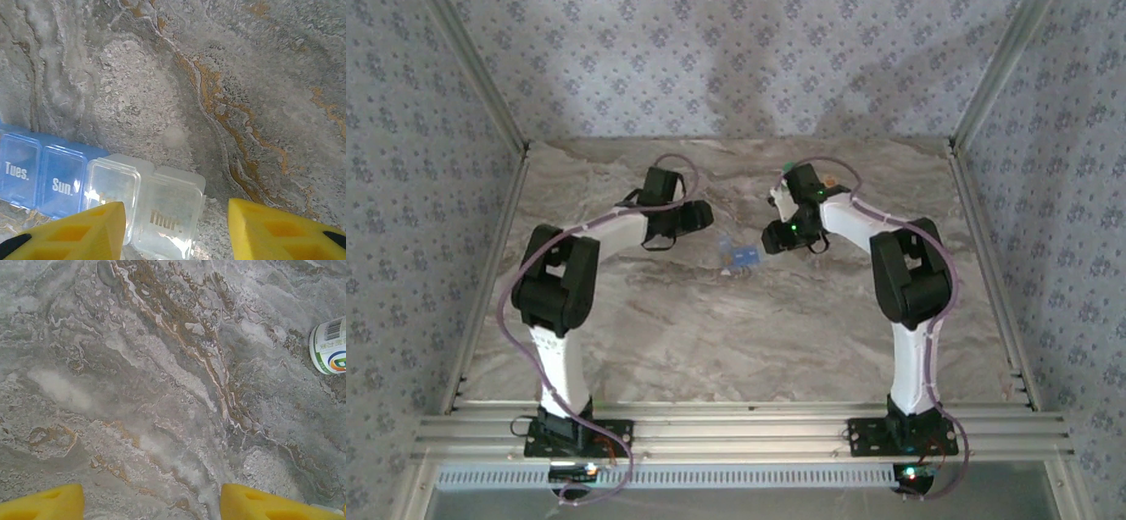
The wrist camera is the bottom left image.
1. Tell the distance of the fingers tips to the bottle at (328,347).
About 0.215 m.
